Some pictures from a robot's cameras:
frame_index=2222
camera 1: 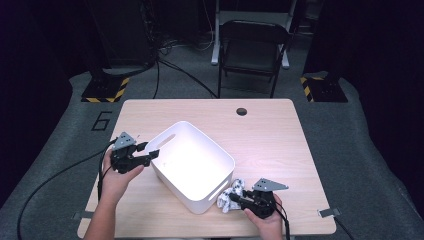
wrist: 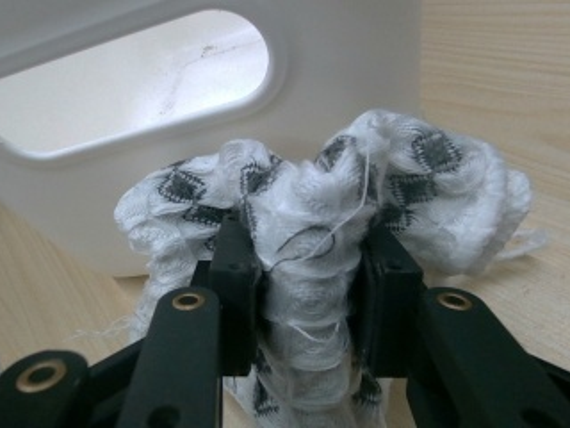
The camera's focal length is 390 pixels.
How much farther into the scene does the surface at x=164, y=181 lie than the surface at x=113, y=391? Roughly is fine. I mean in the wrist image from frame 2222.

About 3 cm

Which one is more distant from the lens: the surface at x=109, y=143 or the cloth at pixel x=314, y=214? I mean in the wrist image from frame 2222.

The surface at x=109, y=143

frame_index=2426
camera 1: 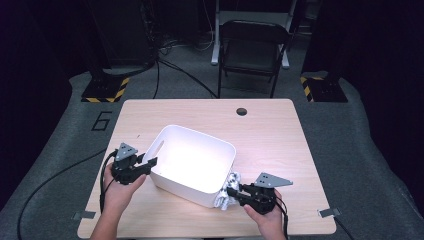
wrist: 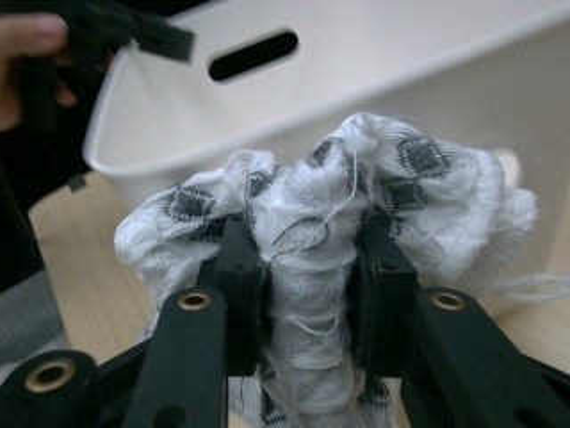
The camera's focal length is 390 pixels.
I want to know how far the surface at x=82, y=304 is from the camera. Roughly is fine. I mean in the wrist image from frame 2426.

About 29 cm

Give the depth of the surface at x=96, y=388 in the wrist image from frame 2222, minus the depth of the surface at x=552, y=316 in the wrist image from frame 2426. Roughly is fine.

-14 cm

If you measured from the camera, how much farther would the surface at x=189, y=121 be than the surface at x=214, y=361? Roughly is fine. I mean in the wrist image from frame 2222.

About 4 cm

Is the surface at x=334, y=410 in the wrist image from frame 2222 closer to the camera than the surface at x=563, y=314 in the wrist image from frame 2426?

Yes

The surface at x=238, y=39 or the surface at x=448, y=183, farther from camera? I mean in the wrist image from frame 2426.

The surface at x=238, y=39

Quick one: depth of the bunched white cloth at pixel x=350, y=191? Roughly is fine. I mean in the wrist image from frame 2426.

About 8 cm

